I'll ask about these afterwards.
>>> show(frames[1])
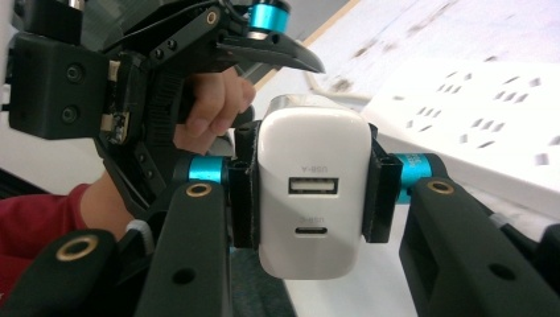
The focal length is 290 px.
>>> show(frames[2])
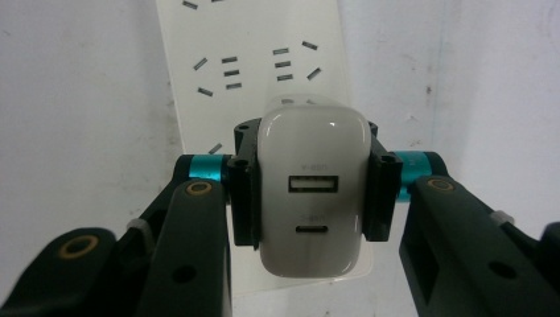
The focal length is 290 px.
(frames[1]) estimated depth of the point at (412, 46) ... 32.8 cm
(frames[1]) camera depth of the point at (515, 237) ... 6.7 cm
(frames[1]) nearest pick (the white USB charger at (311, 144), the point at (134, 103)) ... the white USB charger at (311, 144)
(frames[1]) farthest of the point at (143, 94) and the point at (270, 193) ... the point at (143, 94)
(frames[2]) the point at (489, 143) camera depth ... 17.1 cm
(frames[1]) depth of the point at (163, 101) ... 15.1 cm
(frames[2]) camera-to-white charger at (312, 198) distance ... 9.0 cm
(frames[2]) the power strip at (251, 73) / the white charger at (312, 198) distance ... 7.7 cm
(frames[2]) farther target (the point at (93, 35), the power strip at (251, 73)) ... the point at (93, 35)
